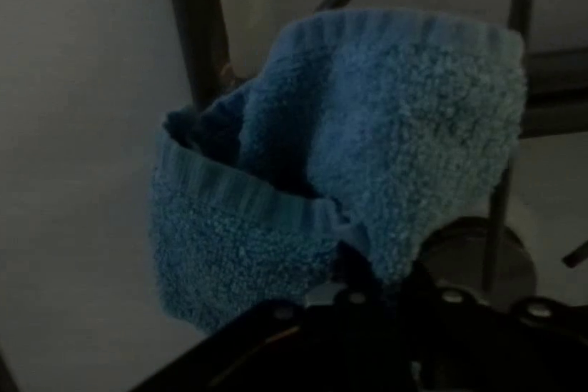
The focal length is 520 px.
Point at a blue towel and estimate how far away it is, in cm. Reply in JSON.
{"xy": [357, 143], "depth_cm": 13.0}
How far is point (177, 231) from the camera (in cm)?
15.8
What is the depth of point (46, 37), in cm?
22.3
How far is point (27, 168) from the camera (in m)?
0.254
